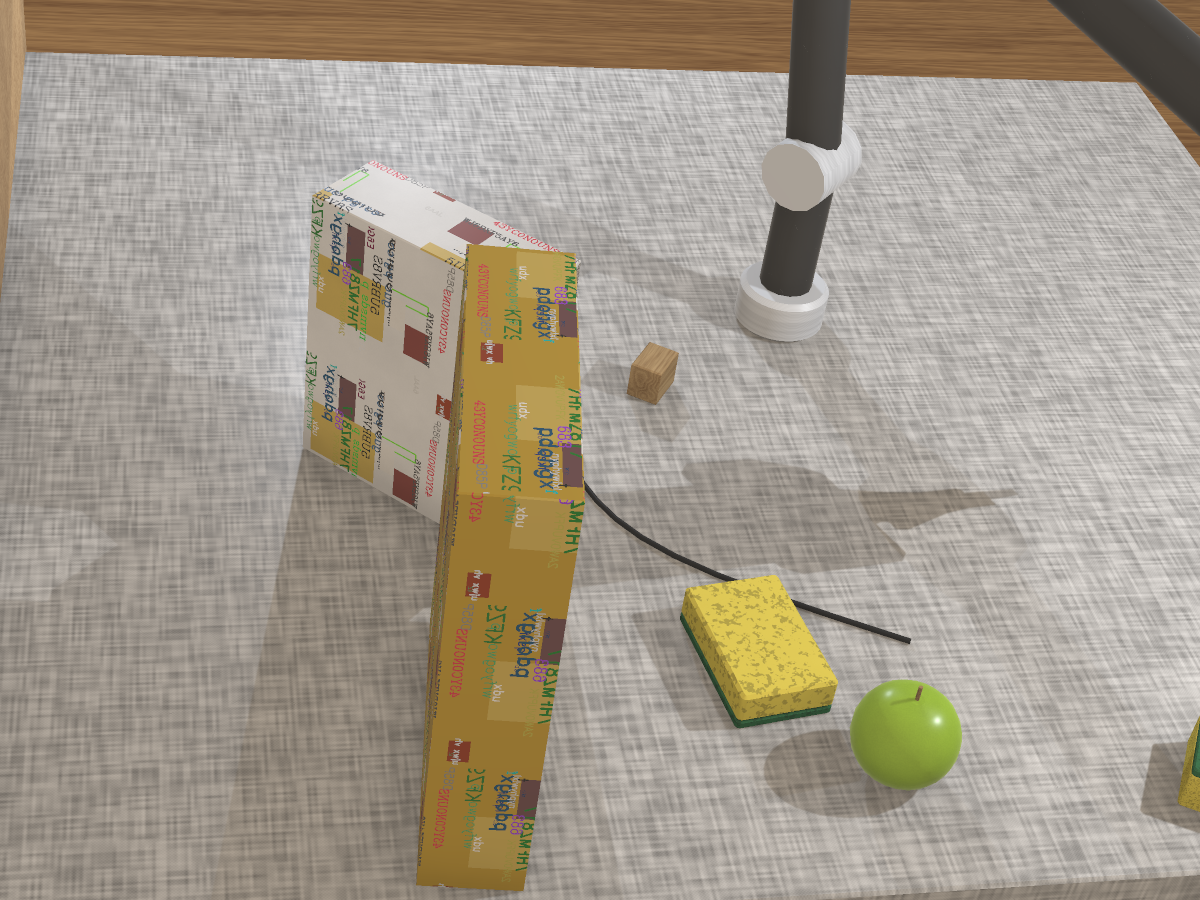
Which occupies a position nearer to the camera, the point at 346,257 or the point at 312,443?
the point at 346,257

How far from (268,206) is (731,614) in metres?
0.559

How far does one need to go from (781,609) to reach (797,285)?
33.6 cm

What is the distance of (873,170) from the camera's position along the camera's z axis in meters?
1.701

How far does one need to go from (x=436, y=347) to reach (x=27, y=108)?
1.944 ft

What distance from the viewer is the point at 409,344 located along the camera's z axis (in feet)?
3.970

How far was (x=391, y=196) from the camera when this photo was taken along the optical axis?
3.949ft

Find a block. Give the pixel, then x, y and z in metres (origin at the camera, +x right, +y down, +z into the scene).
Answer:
(652,373), at (0.037, -0.054, 1.389)

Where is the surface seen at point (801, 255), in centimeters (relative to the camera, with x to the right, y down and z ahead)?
(14.8, -14.3, 144.8)

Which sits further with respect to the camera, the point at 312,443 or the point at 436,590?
the point at 312,443

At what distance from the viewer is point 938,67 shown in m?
3.362

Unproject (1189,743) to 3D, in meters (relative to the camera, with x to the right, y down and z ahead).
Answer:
(0.359, 0.179, 1.197)

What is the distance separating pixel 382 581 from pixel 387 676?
0.268 ft

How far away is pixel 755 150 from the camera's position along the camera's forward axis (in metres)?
1.702

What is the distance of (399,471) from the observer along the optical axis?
1.274 m

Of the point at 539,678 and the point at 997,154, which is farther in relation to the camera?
the point at 997,154

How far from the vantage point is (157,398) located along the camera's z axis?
52.82 inches

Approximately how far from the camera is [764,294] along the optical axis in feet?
4.819
